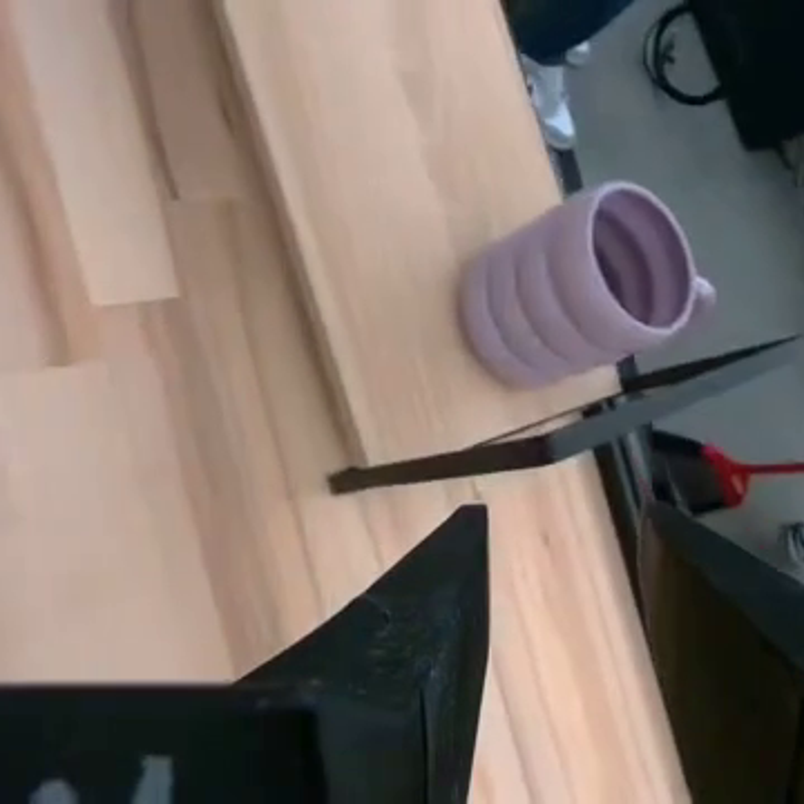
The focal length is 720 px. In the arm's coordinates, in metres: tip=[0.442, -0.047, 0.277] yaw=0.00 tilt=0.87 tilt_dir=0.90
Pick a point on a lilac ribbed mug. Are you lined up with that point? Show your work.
Lilac ribbed mug: at (586, 289)
Spot straight below the gripper: (160, 583)
Offset right in the image ≈ 0.138 m
Offset up in the image ≈ 0.132 m
Image right, in the arm's axes = (cos(yaw), sin(yaw)) = (cos(0.00), sin(0.00)) = (1.000, 0.000)
Image up, in the arm's axes = (-sin(yaw), cos(yaw)) = (0.000, 1.000)
Move = offset right · image right + offset up · image up = 0.138 · (1.000, 0.000) + 0.132 · (0.000, 1.000) = (0.138, 0.132) m
Target = tip + move = (0.442, -0.047) + (0.138, 0.132) = (0.580, 0.085) m
Distance to move = √(0.138² + 0.132²) = 0.191 m
Lined up (within 0.02 m)? 0.191 ≥ 0.02, so no
